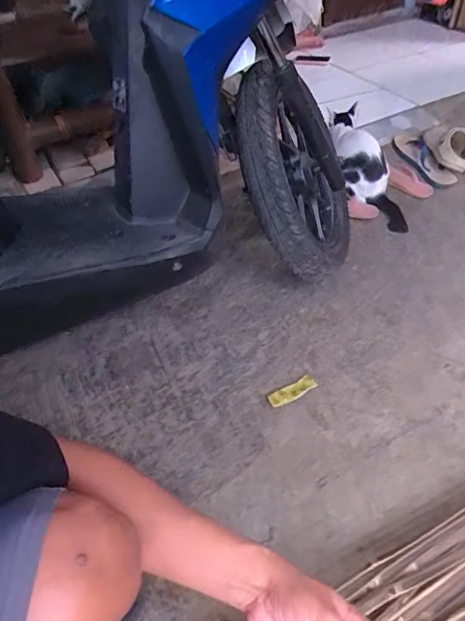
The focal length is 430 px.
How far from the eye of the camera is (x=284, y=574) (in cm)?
39.4

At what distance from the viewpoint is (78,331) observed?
3.024 ft

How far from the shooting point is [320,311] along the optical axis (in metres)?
1.011

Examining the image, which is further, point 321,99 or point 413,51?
point 413,51

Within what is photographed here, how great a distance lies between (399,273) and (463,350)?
0.258 m

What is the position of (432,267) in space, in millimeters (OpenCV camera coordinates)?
(521, -113, 1116)

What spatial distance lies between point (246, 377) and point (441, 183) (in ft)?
3.100

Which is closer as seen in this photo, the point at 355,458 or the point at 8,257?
the point at 8,257

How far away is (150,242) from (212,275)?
348 millimetres

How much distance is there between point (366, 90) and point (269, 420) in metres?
1.450

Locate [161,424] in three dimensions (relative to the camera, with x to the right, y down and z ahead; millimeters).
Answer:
(-134, 217, 815)

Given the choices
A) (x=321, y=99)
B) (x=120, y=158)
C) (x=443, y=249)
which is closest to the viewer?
(x=443, y=249)

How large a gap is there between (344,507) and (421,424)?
22.7 centimetres

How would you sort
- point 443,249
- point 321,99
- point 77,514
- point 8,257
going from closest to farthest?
point 77,514 < point 8,257 < point 443,249 < point 321,99

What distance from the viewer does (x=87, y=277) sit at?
644 mm

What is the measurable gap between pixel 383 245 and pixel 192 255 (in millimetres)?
662

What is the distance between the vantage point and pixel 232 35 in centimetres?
61.7

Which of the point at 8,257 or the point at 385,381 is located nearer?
the point at 8,257

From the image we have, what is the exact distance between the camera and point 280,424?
813 millimetres

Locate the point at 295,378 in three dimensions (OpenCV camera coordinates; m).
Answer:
(0.129, 0.138, 0.875)

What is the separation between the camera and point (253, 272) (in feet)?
3.546

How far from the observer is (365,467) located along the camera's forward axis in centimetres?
75.8

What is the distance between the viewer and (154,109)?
787 millimetres
